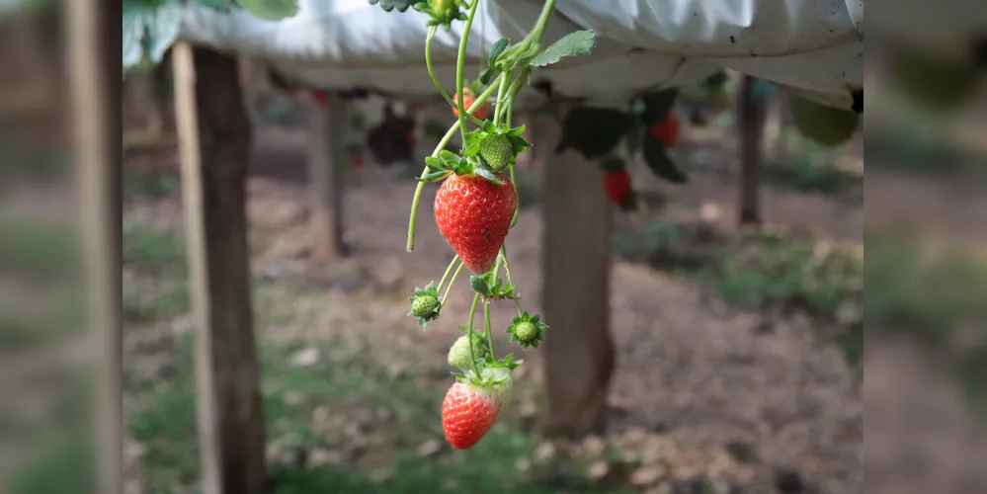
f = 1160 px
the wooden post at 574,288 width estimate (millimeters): 85
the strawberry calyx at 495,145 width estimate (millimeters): 28
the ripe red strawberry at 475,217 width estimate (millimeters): 33
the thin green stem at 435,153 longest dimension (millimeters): 84
